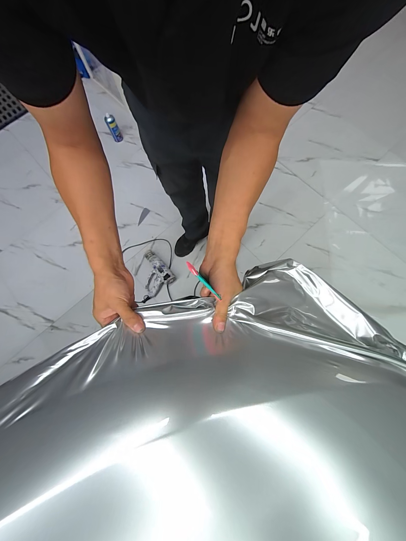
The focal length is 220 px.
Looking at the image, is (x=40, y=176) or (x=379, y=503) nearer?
(x=379, y=503)

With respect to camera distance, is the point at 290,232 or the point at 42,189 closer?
the point at 290,232

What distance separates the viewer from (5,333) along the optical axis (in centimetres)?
140.3

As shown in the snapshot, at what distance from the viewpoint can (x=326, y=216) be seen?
1348 mm

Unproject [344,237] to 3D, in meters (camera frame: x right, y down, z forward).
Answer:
(0.865, -0.202, 1.323)

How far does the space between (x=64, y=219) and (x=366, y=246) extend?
1920mm

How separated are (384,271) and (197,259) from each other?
1109 millimetres

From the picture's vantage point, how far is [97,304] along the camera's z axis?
1.226 feet

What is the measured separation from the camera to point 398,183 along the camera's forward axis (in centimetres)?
147.9

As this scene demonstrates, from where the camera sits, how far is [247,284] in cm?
46.0

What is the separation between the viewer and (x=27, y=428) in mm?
403

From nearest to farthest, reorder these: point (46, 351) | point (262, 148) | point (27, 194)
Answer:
point (262, 148), point (46, 351), point (27, 194)

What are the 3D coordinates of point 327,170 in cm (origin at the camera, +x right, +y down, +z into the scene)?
(85.1, -68.3, 147.6)

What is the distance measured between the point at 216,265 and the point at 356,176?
1.67 metres

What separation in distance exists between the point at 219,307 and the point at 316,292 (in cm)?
22.6

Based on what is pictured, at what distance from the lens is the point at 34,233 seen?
4.605ft

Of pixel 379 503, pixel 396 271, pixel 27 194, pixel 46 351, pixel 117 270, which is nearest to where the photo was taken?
pixel 117 270

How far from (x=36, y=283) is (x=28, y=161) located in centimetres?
97.3

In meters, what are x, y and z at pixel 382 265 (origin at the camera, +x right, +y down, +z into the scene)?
(1.078, -0.029, 1.298)

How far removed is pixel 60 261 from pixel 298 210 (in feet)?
5.00

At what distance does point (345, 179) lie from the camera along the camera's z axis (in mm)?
1493

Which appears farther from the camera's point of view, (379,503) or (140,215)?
(140,215)

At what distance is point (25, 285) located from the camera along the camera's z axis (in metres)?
1.28
